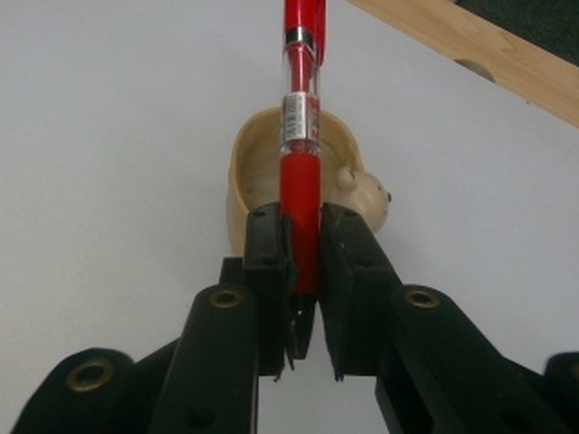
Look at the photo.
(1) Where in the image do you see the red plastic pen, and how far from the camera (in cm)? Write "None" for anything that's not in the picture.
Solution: column 301, row 136, 9.3cm
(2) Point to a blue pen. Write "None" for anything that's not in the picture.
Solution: None
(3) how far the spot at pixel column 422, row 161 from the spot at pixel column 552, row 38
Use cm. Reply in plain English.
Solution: The spot at pixel column 422, row 161 and the spot at pixel column 552, row 38 are 151.9cm apart.
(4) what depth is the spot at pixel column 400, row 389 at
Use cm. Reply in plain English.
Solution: The spot at pixel column 400, row 389 appears at a camera distance of 6.7cm.
